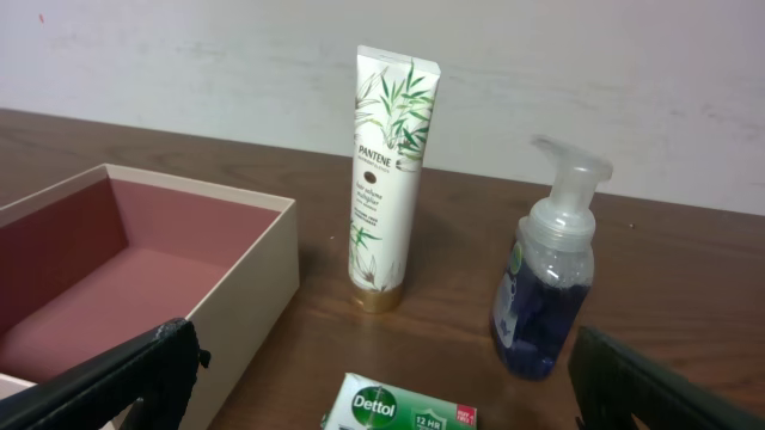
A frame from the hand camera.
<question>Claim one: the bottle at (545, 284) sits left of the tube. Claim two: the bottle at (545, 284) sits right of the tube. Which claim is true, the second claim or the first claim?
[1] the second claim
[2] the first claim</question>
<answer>1</answer>
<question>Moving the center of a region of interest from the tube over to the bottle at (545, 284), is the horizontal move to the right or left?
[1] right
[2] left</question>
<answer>1</answer>
